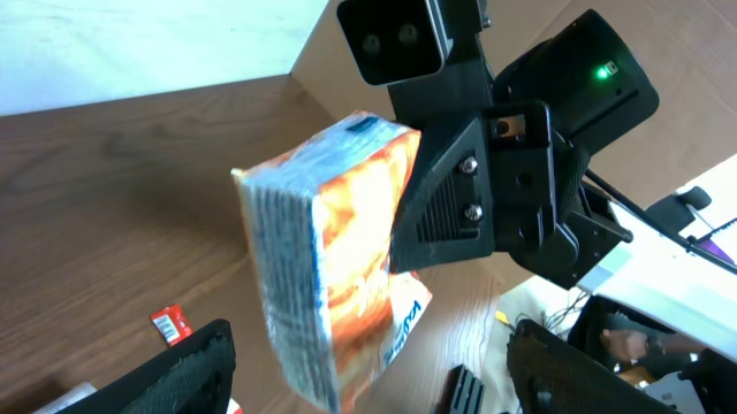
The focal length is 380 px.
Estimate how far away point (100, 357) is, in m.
0.389
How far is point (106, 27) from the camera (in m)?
0.503
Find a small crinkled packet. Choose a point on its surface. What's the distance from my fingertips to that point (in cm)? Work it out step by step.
Where the fingertips would meet: pixel (368, 339), depth ~ 9.5 cm
Small crinkled packet: pixel (343, 308), depth ~ 9.0 cm
Forward = object depth - fingertip depth = 9.0 - 9.5 = -0.5 cm
Right of the fingertips ~ -0.6 cm
Down from the fingertips ~ -0.9 cm
Distance = sqrt(forward**2 + right**2 + down**2) = sqrt((-0.5)**2 + (-0.6)**2 + (-0.9)**2) = 1.2 cm
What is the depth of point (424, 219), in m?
0.138
